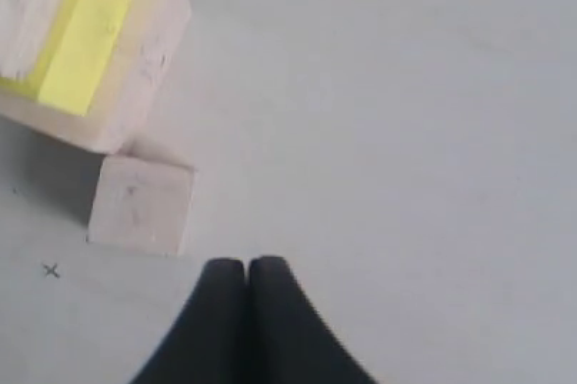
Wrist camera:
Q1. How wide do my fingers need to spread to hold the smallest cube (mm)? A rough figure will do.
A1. ~39 mm

